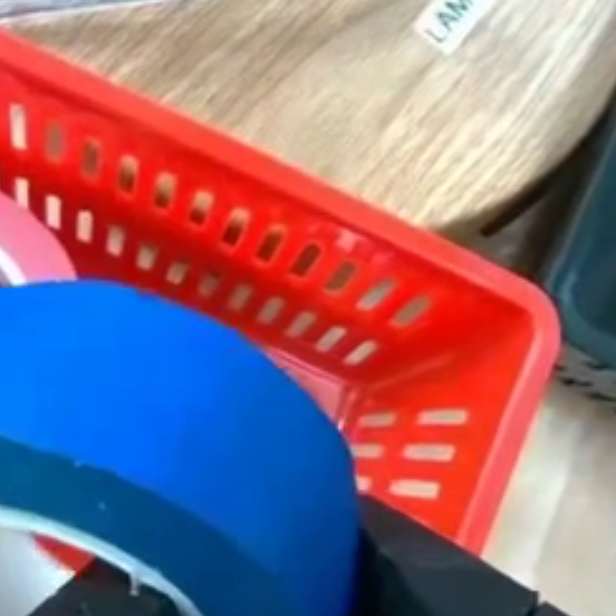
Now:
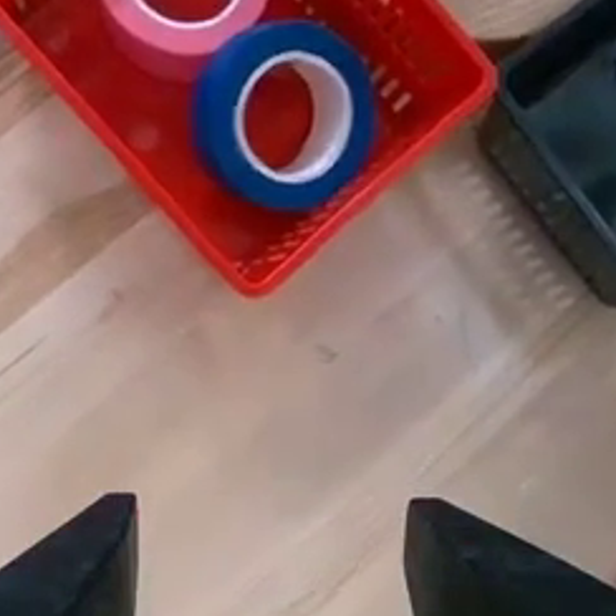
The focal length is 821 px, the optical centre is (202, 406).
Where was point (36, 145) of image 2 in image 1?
out of view
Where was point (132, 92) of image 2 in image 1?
out of view
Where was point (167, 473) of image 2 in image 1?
out of view
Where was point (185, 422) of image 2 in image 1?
out of view
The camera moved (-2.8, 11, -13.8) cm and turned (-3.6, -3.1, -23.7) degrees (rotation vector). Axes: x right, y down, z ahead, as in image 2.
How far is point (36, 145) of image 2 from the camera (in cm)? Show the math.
Same point in image 1: out of view, so can't triangulate
Depth by eye ~ 31.0 cm
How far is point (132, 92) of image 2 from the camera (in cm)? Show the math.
Same point in image 1: out of view, so can't triangulate
Depth by eye ~ 31.0 cm
